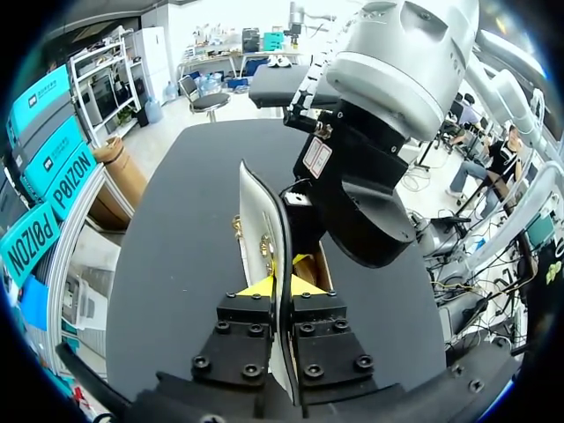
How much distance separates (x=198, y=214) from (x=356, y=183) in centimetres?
34.7

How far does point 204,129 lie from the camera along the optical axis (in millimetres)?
613

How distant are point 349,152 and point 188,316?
1.072ft

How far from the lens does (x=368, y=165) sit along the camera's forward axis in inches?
4.66

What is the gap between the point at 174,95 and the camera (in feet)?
10.684

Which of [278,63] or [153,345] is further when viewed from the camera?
[278,63]

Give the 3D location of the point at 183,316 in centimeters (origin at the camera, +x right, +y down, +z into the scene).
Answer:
(-16.7, 18.2, 24.7)

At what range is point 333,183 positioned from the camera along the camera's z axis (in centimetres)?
12.3

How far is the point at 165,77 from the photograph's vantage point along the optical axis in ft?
9.661

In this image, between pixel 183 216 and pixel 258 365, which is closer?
pixel 258 365

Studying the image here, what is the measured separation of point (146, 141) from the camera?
85.78 inches

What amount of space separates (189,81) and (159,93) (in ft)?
9.549

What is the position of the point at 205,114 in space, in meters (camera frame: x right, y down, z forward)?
(-1.231, -1.550, 2.566)

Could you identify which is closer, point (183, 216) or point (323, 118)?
point (323, 118)

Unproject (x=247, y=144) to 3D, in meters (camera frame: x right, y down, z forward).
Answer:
(-0.106, -0.202, 0.544)

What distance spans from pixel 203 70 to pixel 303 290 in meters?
5.325

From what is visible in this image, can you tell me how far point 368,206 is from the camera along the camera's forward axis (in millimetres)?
111

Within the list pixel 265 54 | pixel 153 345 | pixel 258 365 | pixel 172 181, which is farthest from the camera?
pixel 265 54

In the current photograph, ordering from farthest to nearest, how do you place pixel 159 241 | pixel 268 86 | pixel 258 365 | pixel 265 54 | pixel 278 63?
pixel 265 54 > pixel 278 63 > pixel 268 86 > pixel 159 241 > pixel 258 365

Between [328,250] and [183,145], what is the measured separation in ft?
1.831

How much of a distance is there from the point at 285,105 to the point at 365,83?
3.302 feet

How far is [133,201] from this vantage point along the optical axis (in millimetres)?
829

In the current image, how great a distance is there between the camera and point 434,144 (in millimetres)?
2361
